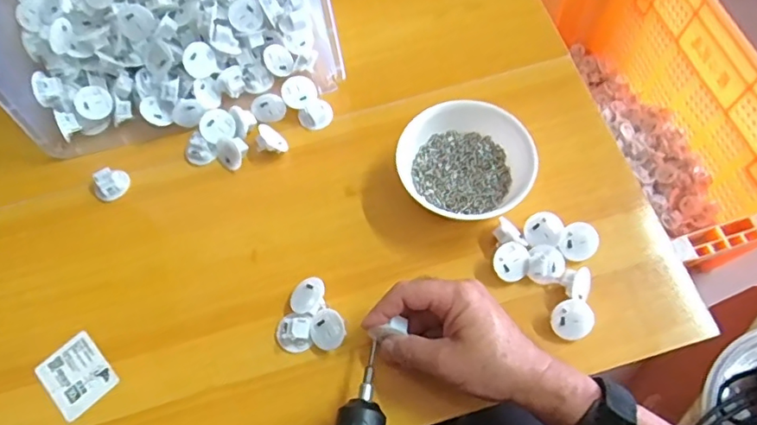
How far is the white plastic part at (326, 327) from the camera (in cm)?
46.0
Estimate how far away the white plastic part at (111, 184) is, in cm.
52.7
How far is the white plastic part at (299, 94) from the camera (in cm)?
54.8
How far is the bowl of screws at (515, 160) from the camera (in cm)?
50.3
